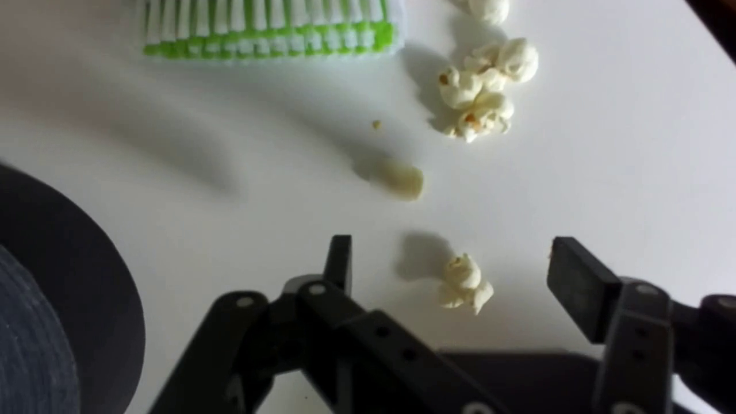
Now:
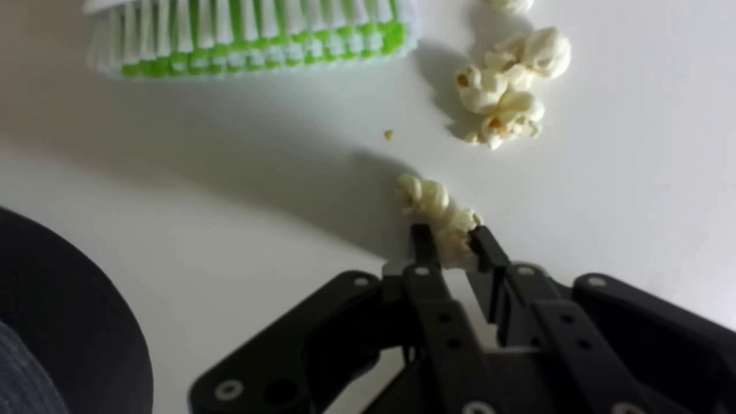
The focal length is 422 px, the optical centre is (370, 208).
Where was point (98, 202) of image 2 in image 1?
[107, 170]
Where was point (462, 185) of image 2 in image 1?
[439, 172]
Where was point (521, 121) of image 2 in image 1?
[492, 116]
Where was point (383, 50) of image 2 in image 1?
[374, 47]
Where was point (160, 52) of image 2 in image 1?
[179, 34]
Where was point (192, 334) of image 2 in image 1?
[186, 298]
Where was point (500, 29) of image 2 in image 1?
[478, 37]
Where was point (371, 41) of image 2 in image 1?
[364, 38]
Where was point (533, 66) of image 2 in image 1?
[506, 71]
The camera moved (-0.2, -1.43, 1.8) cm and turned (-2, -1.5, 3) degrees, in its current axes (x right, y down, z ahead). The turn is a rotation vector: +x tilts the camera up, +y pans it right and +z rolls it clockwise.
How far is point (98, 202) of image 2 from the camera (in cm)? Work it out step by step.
In image 1: (107, 170)
Lens distortion: small
Corrected for the turn = (107, 170) rotated by (2, 1.5, -3) degrees = (119, 169)
Disparity in y = 169 - 202 = -33 px
Pixels from centre = 169 - 208 = -39 px
Depth = (focal length * move down - pixels from centre * move ahead) / disparity = (422 * (-1.43) - (-39) * 1.8) / (-33) = (-603.46 - (-70.2)) / (-33) = -533.26 / (-33) = 16.2 cm
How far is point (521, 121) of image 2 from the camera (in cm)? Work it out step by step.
In image 1: (492, 116)
Lens distortion: small
Corrected for the turn = (492, 116) rotated by (2, 1.5, -3) degrees = (500, 93)
Disparity in y = 93 - 121 = -28 px
Pixels from centre = 93 - 208 = -115 px
Depth = (focal length * move down - pixels from centre * move ahead) / disparity = (422 * (-1.43) - (-115) * 1.8) / (-28) = (-603.46 - (-207)) / (-28) = -396.46 / (-28) = 14.2 cm
